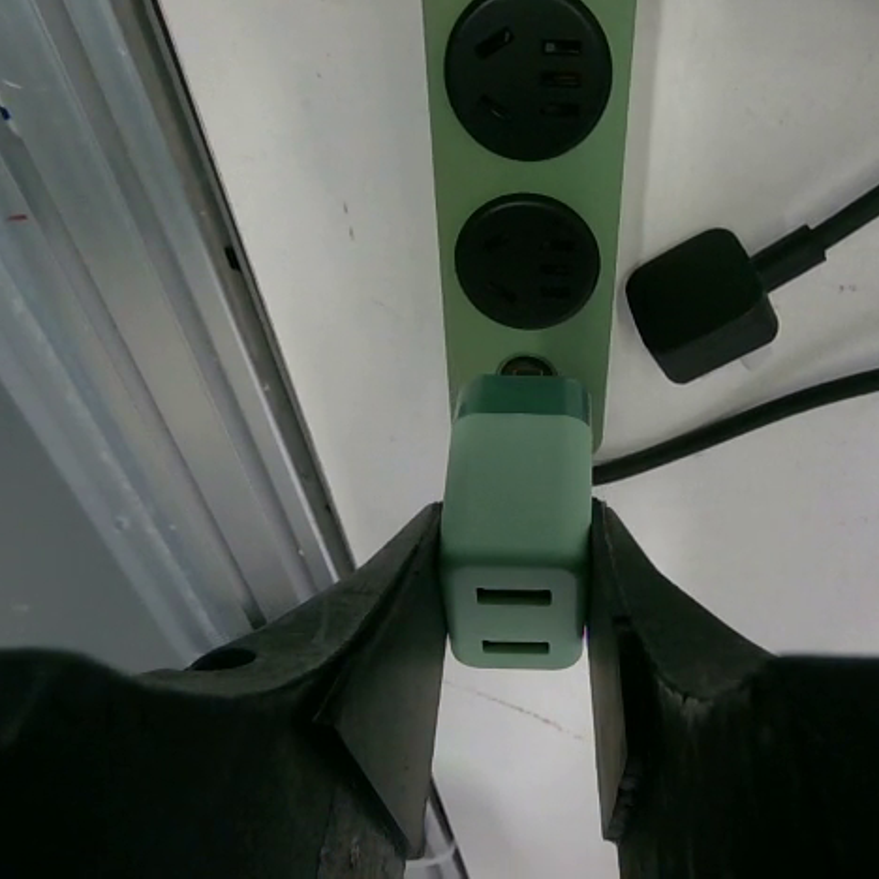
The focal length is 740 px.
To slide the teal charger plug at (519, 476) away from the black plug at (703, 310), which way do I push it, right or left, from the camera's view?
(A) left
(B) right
(A) left
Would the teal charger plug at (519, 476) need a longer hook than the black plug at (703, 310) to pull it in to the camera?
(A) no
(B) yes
(A) no
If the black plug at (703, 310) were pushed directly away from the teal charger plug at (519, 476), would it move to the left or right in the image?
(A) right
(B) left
(A) right
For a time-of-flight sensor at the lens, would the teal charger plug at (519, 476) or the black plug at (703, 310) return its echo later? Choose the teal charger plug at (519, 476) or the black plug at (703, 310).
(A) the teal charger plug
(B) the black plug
(B) the black plug
